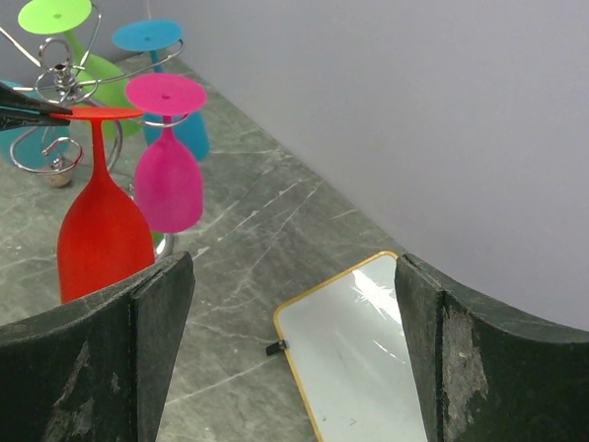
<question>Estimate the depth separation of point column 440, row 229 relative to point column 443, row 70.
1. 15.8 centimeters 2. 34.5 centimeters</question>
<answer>1</answer>
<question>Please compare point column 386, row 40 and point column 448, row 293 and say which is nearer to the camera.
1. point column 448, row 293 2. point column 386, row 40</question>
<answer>1</answer>
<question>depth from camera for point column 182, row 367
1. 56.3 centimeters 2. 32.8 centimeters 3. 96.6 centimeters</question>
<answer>1</answer>
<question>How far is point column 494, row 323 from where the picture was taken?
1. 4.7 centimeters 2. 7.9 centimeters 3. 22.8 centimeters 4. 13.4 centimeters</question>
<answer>2</answer>
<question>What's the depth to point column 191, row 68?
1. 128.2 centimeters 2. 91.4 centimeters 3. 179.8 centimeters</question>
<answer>2</answer>
